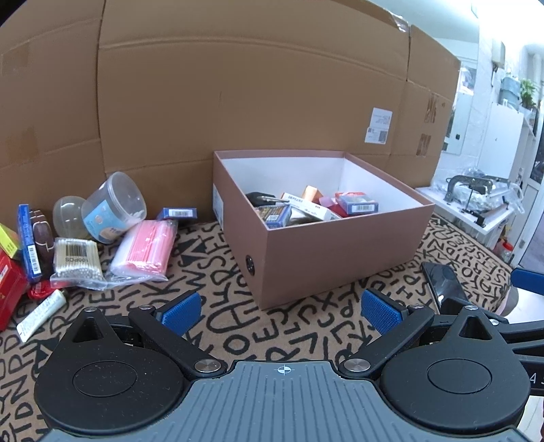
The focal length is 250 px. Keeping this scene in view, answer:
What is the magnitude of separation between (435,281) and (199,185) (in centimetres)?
44.8

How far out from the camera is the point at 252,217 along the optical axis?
10.56 inches

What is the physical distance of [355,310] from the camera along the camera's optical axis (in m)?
0.31

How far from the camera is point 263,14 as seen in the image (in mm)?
313

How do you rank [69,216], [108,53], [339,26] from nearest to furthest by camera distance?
[108,53] → [69,216] → [339,26]

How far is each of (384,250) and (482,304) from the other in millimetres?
221

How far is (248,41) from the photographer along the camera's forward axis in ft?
1.10

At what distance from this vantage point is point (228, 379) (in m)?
0.06

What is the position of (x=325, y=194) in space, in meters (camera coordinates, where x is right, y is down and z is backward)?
(0.098, -0.085, -0.583)

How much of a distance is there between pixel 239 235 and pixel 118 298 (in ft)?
0.62

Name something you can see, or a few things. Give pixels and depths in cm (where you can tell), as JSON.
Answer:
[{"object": "blue box", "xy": [28, 245]}, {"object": "letter-patterned cloth", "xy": [289, 326], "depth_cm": 28.3}, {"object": "black phone", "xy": [443, 282], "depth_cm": 36.2}, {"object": "tipped clear tub", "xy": [114, 207]}, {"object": "red pack", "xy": [8, 286]}, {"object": "blue-and-red carton", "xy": [356, 202], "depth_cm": 42.7}]

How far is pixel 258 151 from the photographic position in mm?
458

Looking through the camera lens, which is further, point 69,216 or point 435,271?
point 435,271

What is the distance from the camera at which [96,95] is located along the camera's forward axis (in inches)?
10.84

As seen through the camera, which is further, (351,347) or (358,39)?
(358,39)

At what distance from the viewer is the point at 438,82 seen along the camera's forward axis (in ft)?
1.85

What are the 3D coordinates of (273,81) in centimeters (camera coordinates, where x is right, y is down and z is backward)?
(-1.6, -26.6, -39.5)

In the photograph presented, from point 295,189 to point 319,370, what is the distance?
1.631 ft
